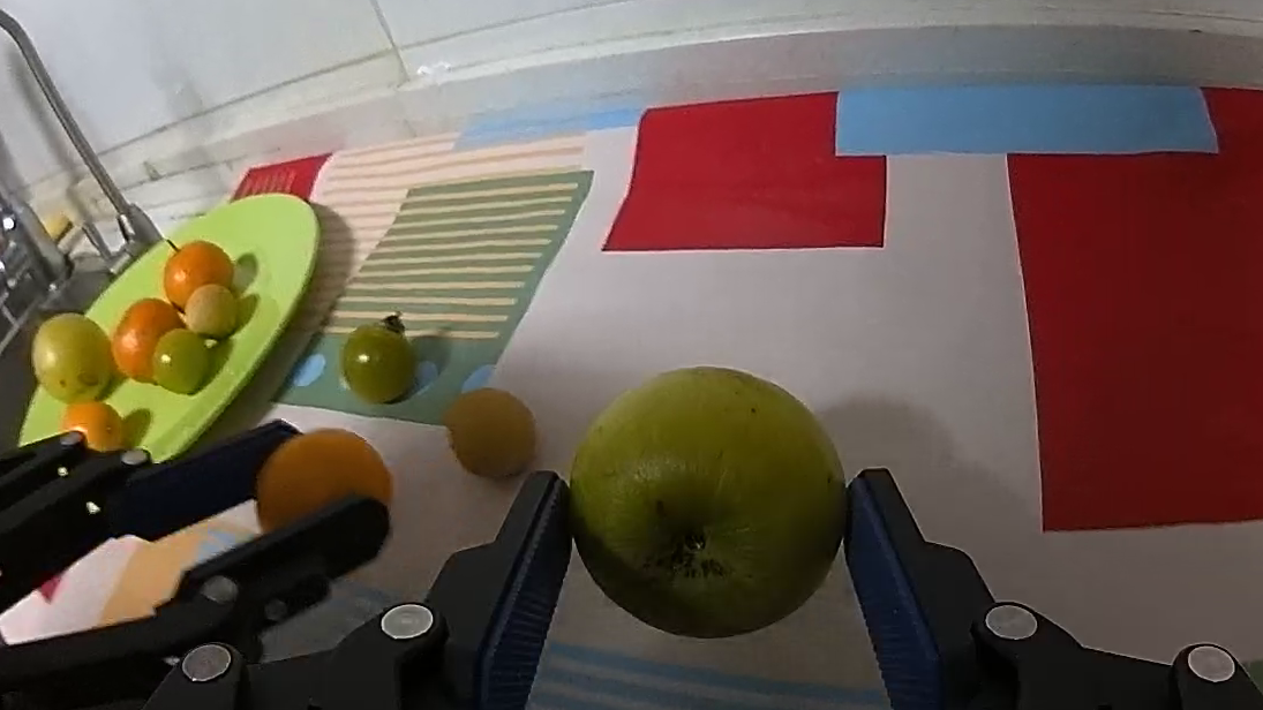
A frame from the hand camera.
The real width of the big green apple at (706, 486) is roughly 4.4 centimeters.
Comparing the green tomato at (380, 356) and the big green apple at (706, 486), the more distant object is the green tomato.
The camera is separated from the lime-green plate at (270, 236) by 31.8 centimeters.
